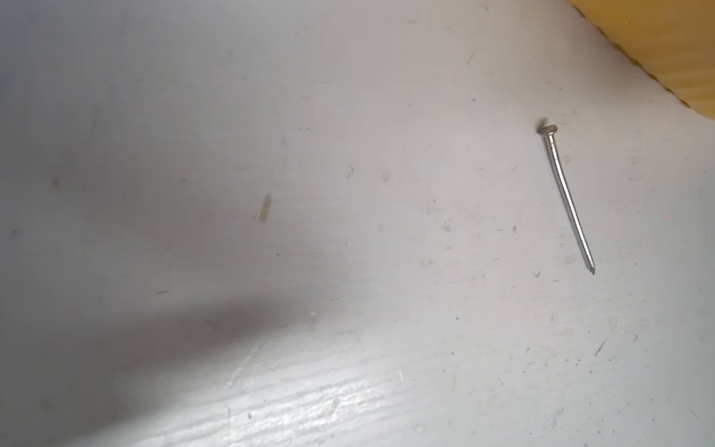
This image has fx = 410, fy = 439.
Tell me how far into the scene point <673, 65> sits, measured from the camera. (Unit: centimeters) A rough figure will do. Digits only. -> 18
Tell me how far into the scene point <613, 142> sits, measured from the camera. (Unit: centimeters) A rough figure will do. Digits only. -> 20
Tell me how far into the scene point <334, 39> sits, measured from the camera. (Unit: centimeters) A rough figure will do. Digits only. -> 13
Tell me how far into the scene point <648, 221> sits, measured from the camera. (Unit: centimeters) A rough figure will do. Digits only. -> 22
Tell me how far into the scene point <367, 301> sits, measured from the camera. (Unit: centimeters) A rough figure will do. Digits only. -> 14
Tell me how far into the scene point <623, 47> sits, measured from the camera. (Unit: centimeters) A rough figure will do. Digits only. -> 19
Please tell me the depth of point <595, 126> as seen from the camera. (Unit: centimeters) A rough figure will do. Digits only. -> 19
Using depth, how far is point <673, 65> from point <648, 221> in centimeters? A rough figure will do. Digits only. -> 7
